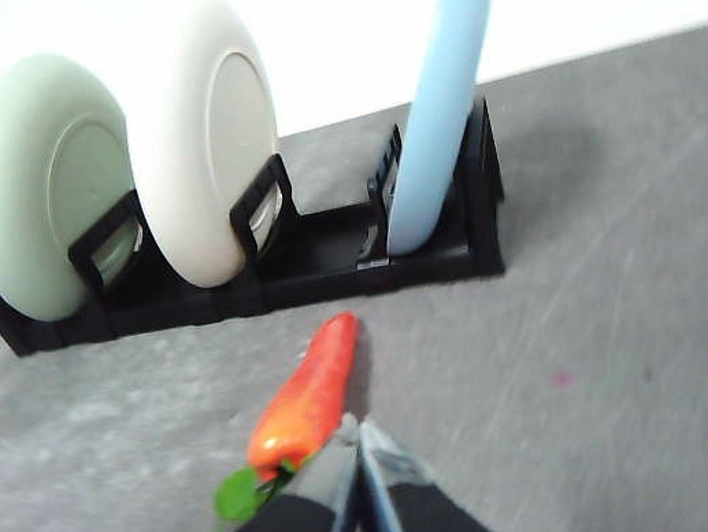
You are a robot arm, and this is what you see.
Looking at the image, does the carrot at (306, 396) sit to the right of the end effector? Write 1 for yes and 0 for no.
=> 0
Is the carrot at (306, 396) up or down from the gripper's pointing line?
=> down
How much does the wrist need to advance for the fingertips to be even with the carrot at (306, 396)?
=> 15.2 centimeters
